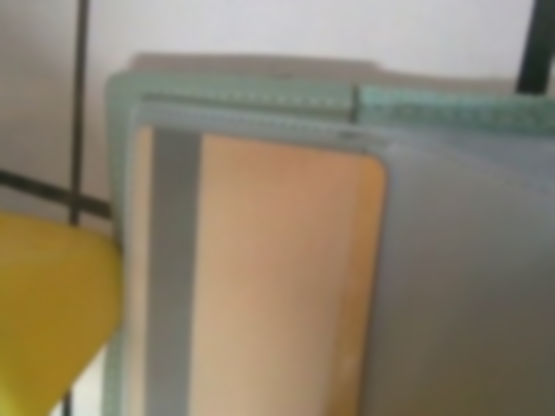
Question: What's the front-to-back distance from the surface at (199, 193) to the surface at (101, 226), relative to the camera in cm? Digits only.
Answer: 3.0

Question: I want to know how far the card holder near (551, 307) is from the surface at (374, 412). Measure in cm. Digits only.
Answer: 3.2

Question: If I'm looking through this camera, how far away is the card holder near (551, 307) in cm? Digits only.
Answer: 6.9

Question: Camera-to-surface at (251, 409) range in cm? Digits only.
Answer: 10.0

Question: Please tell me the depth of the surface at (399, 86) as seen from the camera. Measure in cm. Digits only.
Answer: 8.7

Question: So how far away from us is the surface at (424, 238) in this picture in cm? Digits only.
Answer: 8.0

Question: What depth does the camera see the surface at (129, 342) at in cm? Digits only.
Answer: 12.1

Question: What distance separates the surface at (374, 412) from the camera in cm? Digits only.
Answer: 8.6

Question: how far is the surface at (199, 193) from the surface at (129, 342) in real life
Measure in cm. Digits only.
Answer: 3.9

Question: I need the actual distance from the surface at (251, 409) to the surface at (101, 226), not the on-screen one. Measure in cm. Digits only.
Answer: 5.9

